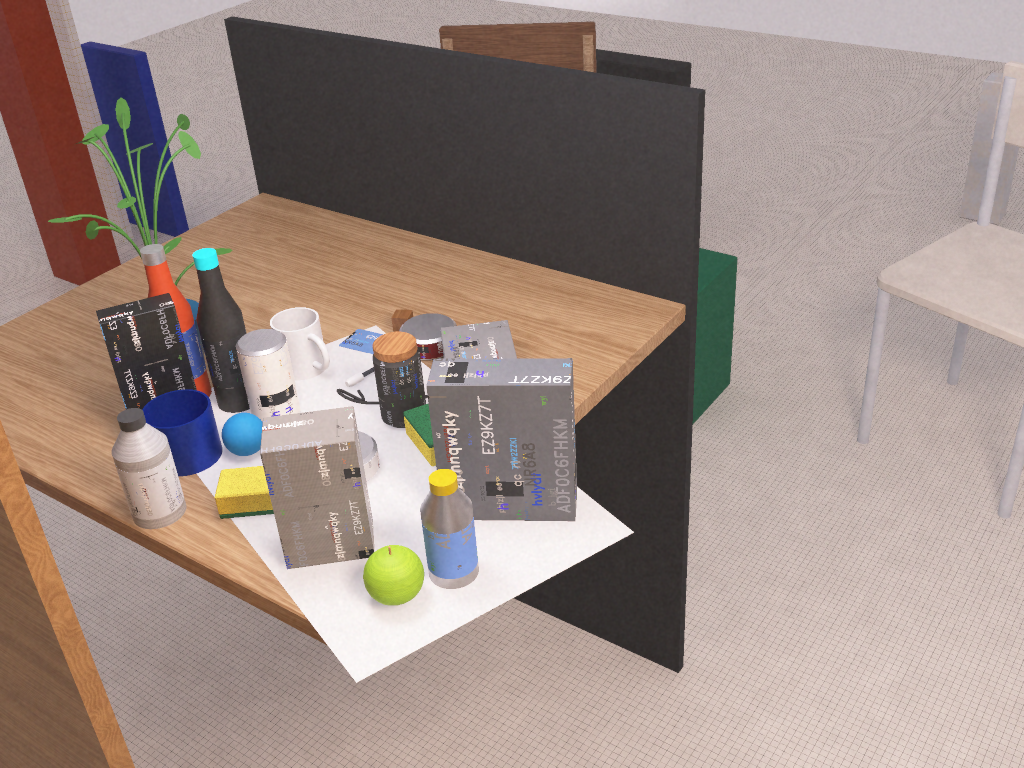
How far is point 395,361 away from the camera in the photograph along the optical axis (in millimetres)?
1409

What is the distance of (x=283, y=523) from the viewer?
1216mm

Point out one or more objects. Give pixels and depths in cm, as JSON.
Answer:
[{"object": "jar", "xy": [397, 376], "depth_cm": 141.8}, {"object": "can", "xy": [267, 373], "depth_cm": 143.7}]

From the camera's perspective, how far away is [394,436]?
1.46 metres

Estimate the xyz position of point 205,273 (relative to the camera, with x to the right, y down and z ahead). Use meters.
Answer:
(-0.396, -0.143, 1.423)

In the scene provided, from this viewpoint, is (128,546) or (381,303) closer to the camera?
(381,303)

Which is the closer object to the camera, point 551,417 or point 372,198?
point 551,417

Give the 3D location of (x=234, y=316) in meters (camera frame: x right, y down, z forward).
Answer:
(-0.368, -0.089, 1.459)

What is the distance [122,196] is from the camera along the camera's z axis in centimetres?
402.6

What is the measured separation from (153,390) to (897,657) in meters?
1.50

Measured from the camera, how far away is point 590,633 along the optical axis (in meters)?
2.25

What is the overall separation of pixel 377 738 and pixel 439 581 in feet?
3.21

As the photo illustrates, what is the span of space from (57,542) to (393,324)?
1.36m

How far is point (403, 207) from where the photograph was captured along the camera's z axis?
1957 millimetres

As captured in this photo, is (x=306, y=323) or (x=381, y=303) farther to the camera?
(x=381, y=303)

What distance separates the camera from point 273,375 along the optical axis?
1.44 m

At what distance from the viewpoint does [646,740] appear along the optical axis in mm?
2022

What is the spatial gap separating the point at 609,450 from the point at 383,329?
1.632ft
